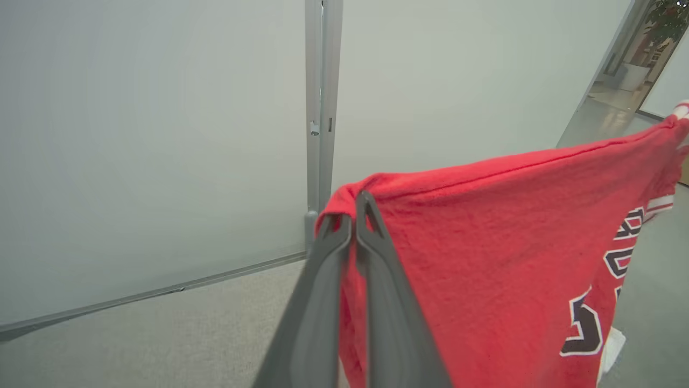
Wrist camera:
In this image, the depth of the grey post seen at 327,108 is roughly 60.9 cm.
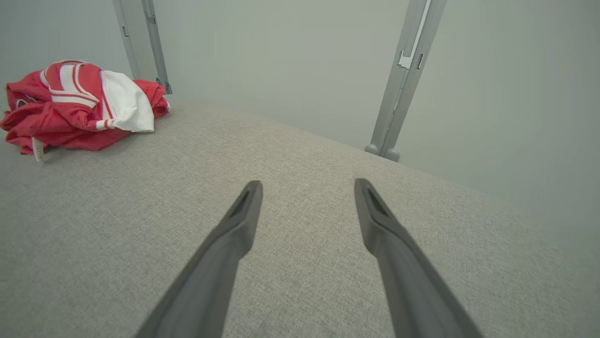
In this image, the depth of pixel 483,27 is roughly 47.0 cm.
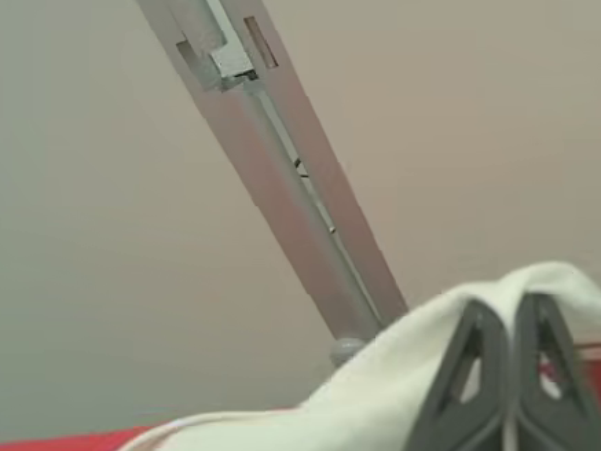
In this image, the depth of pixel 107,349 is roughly 64.9 cm.
